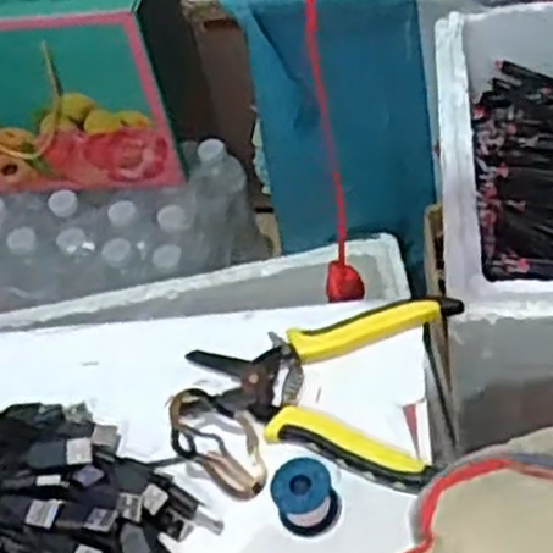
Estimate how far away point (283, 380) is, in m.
0.533
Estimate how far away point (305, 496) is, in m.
0.472
